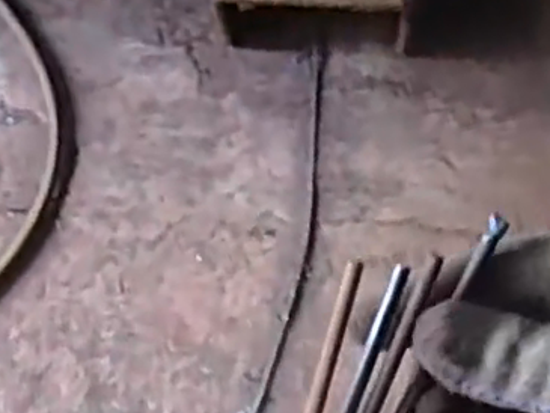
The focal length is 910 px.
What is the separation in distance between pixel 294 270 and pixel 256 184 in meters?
0.152

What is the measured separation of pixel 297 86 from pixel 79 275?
44.6 centimetres

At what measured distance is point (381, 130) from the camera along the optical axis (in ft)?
4.657

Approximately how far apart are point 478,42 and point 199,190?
0.505m

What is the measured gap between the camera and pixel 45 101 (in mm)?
1494

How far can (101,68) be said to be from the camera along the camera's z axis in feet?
4.943

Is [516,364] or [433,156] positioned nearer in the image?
[516,364]

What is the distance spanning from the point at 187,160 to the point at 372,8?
36.8cm

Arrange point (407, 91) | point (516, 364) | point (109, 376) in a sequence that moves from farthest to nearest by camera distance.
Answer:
point (407, 91)
point (109, 376)
point (516, 364)

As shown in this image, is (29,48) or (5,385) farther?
(29,48)

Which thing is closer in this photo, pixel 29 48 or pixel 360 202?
pixel 360 202

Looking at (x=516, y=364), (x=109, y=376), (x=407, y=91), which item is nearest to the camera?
(x=516, y=364)

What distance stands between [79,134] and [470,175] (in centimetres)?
61.5

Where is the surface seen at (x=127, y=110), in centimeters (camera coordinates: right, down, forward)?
(-23.2, -15.1, 146.8)

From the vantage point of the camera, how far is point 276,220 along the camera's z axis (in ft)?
4.483

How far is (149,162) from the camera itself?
1.421 meters

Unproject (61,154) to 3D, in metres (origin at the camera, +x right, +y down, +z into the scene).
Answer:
(-0.330, -0.081, 1.446)

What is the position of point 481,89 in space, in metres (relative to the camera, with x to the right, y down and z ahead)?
(0.330, -0.187, 1.435)

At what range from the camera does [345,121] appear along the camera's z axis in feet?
4.681

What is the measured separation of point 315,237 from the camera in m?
1.352

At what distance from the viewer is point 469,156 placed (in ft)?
4.566

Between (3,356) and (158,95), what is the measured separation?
1.512 ft

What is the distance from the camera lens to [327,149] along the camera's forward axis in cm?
140.4
